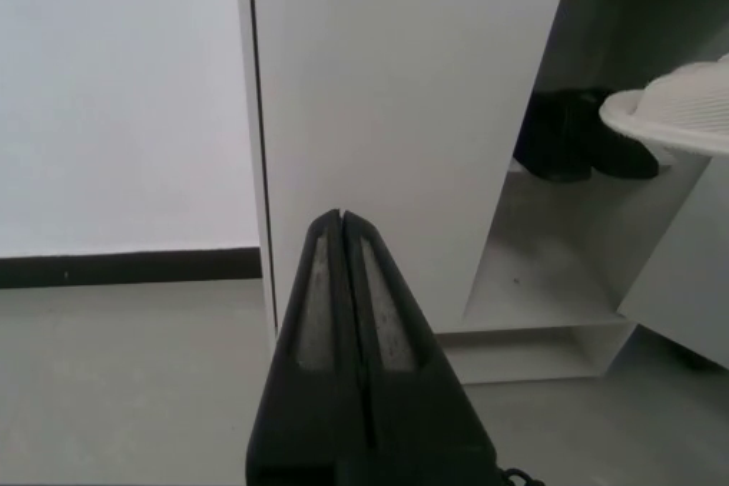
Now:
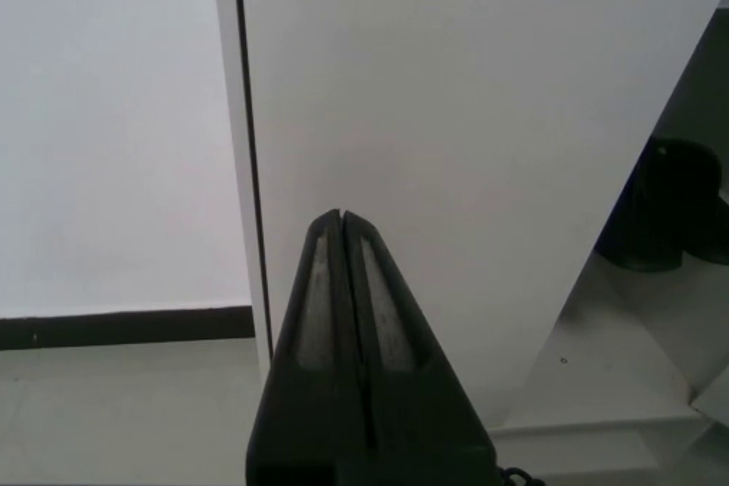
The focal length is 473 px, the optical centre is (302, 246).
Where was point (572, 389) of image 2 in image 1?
[519, 300]
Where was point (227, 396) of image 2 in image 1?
[233, 322]
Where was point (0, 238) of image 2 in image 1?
[44, 181]
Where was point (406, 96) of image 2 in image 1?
[366, 26]
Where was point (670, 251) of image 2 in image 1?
[581, 165]
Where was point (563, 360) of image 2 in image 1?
[514, 280]
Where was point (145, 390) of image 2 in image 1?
[163, 318]
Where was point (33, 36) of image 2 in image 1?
[85, 5]
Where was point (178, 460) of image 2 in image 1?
[192, 370]
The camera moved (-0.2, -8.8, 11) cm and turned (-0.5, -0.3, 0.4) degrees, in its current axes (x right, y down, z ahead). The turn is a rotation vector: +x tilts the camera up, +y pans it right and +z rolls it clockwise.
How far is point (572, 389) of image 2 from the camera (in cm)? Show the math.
In image 1: (519, 300)
Lens distortion: small
With the camera's turn undone = (519, 300) rotated by (0.5, 0.3, -0.4) degrees = (522, 294)
Shift in y = 294 - 389 = -95 px
Pixels from centre = 294 - 246 = 48 px
Depth = (focal length · move down - pixels from centre · move ahead) / shift = (473 · (-8.8) - 48 · 11) / (-95) = (-4162.4 - 528) / (-95) = -4690.4 / (-95) = 49.4 cm
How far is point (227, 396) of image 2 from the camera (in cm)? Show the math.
In image 1: (233, 322)
Lens distortion: small
With the camera's turn undone = (233, 322) rotated by (0.5, 0.3, -0.4) degrees = (236, 318)
Shift in y = 318 - 396 = -78 px
Pixels from centre = 318 - 246 = 72 px
Depth = (focal length · move down - pixels from centre · move ahead) / shift = (473 · (-8.8) - 72 · 11) / (-78) = (-4162.4 - 792) / (-78) = -4954.4 / (-78) = 63.5 cm
